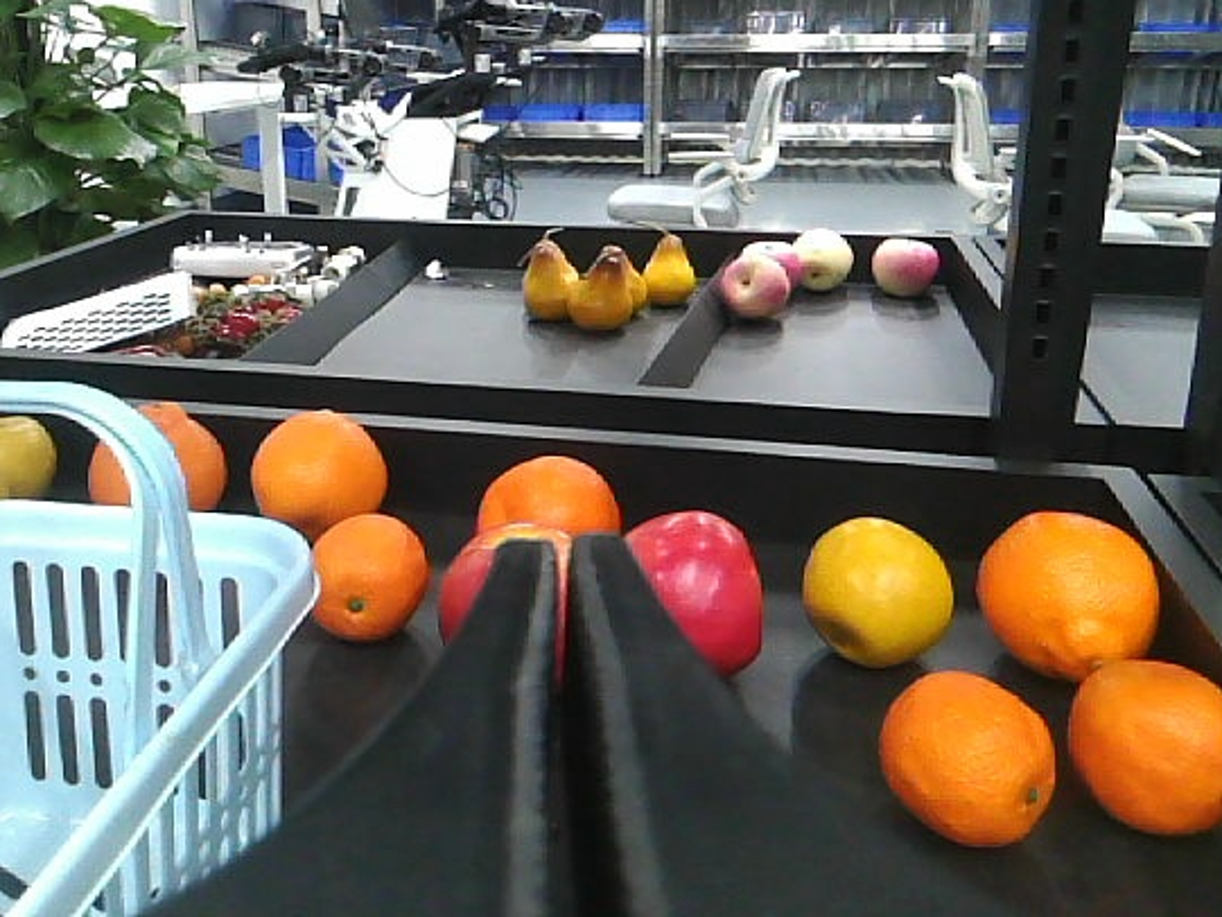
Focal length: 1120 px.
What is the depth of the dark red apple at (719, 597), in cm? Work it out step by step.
True size ≈ 8.7 cm
Endpoints: (672, 514), (753, 658)
Size in pixels = √((753 − 672)² + (658 − 514)²) = 165 px
Depth = focal length × true size / size in pixels = 1120 × 8.7 / 165 = 59.1 cm
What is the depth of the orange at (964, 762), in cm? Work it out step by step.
True size ≈ 6.8 cm
Endpoints: (924, 823), (1010, 693)
Size in pixels = √((1010 − 924)² + (823 − 693)²) = 156 px
Depth = focal length × true size / size in pixels = 1120 × 6.8 / 156 = 48.8 cm
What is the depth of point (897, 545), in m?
0.628
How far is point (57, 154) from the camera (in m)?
2.225
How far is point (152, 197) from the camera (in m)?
2.460
